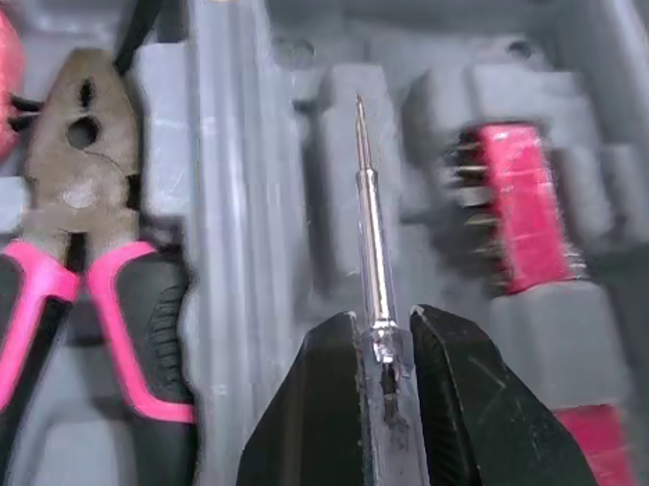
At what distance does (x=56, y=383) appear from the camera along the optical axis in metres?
0.126

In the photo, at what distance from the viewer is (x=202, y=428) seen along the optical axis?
0.115 metres

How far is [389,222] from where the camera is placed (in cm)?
13.6

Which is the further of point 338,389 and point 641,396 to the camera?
point 641,396

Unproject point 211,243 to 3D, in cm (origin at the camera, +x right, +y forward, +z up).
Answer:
(-2.6, 12.7, 0.0)

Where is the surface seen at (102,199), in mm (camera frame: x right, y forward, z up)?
(-52, 130, 10)

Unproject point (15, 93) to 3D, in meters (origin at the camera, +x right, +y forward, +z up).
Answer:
(-0.080, 0.144, 0.038)

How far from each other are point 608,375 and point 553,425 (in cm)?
7.3

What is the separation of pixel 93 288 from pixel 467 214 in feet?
0.306

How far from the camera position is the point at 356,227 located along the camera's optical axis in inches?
5.32

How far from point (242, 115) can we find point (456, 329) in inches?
3.32

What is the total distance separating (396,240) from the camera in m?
0.139

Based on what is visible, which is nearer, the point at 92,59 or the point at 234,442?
the point at 234,442

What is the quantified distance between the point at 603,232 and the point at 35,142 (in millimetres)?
146

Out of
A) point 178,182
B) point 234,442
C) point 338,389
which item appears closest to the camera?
point 338,389

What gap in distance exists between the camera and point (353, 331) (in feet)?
0.281

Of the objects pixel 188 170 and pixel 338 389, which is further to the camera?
pixel 188 170

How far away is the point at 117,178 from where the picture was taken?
133 mm

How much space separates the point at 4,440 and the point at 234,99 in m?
0.094

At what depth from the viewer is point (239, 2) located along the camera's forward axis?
154mm

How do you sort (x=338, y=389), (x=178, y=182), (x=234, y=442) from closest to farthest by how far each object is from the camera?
(x=338, y=389)
(x=234, y=442)
(x=178, y=182)

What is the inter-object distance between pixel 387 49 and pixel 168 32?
0.205 feet

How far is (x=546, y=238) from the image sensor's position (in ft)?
0.448
